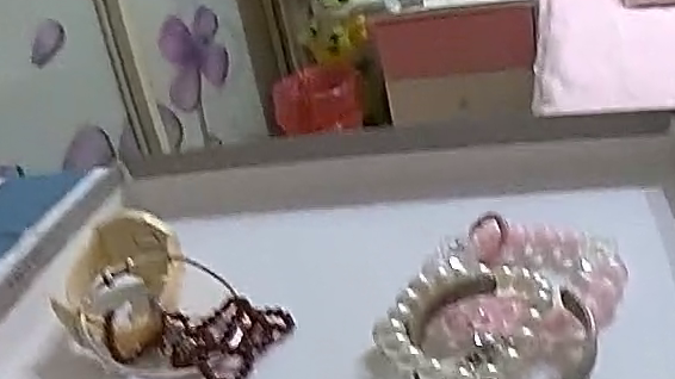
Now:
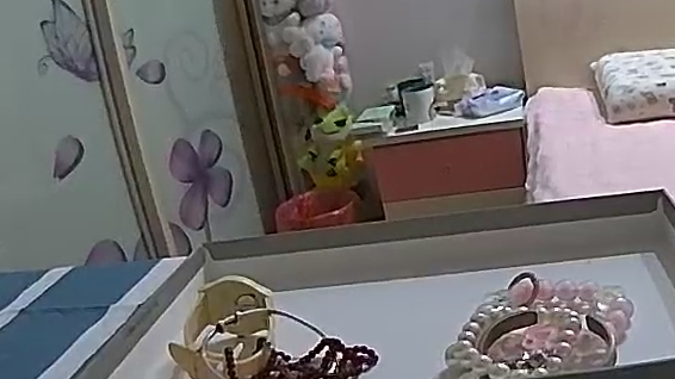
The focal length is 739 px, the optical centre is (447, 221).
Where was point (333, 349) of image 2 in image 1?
[239, 311]
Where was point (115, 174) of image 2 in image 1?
[99, 56]
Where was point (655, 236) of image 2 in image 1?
[664, 167]
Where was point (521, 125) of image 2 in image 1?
[533, 4]
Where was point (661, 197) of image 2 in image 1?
[674, 117]
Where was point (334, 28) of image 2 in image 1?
out of view
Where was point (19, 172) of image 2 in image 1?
out of view
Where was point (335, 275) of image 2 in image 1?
[270, 199]
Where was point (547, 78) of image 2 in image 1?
out of view
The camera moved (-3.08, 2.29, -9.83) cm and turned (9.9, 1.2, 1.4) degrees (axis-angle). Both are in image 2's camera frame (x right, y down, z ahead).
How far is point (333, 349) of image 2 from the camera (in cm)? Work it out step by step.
In image 1: (239, 311)
Lens distortion: small
With the camera's turn undone = (239, 311) rotated by (-9.9, -1.2, -1.4) degrees = (218, 451)
Disparity in x = 218 - 333 = -115 px
Pixels from centre = 218 - 447 = -229 px
Depth = (focal length × move right - pixels from centre × move ahead) / disparity = (739 × (-3.08) - (-229) × (-9.83)) / (-115) = (-2276.12 - 2251.07) / (-115) = -4527.19 / (-115) = 39.4 cm
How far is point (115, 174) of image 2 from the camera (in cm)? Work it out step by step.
In image 1: (99, 56)
Lens distortion: too large to triangulate
Depth ≈ 160.0 cm
